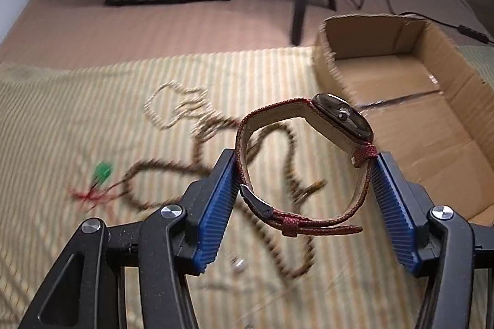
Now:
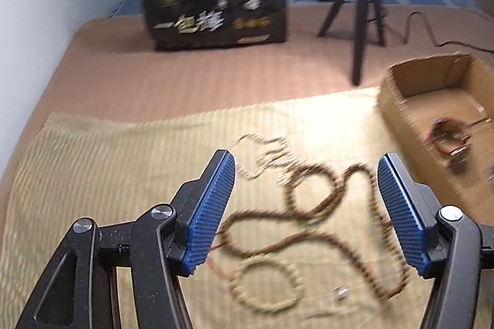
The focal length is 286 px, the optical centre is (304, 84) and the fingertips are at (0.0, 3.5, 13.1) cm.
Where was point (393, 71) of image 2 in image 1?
[327, 24]
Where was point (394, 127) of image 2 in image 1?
[324, 86]
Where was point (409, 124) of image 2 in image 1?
[337, 80]
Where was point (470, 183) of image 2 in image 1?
[411, 157]
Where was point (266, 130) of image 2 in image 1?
[189, 81]
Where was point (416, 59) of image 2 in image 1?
[358, 16]
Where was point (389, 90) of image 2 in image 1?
[320, 43]
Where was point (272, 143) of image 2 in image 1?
[192, 93]
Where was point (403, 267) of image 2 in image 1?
[309, 243]
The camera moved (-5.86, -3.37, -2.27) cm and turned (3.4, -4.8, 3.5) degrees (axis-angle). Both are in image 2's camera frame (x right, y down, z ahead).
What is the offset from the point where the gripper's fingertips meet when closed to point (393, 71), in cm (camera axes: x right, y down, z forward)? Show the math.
In image 1: (327, 24)
Lens distortion: small
Corrected for the turn = (327, 24) rotated by (-3.4, 4.8, -3.5) degrees = (348, 39)
Disparity in x = 348 − 393 = -45 px
Pixels from centre = 348 − 304 = 44 px
Depth = (focal length × move right − pixels from centre × move ahead) / disparity = (286 × (-5.86) − 44 × (-2.27)) / (-45) = (-1675.96 − (-99.88)) / (-45) = -1576.08 / (-45) = 35.0 cm
Right of the camera ≈ 11.4 cm
Down from the camera ≈ -1.6 cm
Offset = (right, down, depth) − fingertips = (11.4, -1.6, 35.0) − (0.0, 3.5, 13.1) = (11.4, -5.1, 21.9) cm
Between the fingers? no
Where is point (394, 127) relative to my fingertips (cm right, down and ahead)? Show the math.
In image 1: (324, 86)
Lens distortion: too large to triangulate
Depth by eye ≈ 32.8 cm
Right of the camera ≈ 10.8 cm
Down from the camera ≈ 5.2 cm
Offset = (right, down, depth) − fingertips = (10.8, 5.2, 32.8) − (0.0, 3.5, 13.1) = (10.8, 1.7, 19.7) cm
Between the fingers? no
